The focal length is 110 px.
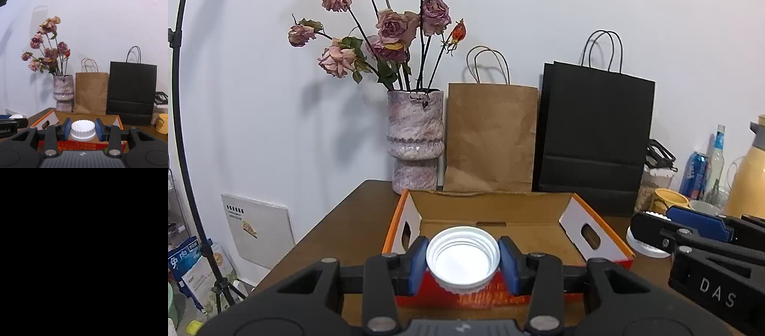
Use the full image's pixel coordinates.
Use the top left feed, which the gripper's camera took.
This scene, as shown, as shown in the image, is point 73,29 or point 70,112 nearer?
point 70,112

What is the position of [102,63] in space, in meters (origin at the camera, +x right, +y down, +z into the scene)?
(0.113, -0.129, 0.662)

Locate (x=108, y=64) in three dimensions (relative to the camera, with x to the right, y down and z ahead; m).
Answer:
(0.152, -0.121, 0.648)

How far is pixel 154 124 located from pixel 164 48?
471mm

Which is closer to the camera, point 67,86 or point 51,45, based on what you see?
point 67,86

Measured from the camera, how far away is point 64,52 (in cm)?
54.1

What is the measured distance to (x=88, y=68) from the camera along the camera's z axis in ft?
2.28

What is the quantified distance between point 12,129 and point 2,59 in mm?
1322

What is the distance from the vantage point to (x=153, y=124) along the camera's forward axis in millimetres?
488

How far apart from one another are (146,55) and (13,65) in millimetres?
1166

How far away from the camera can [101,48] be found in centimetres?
65.3

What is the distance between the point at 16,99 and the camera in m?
0.98

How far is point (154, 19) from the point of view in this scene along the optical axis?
510 mm

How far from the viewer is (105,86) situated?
61.2cm

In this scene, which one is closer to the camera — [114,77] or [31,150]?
[31,150]

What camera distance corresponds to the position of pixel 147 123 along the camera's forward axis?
0.49m

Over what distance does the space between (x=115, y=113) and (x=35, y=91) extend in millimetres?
677
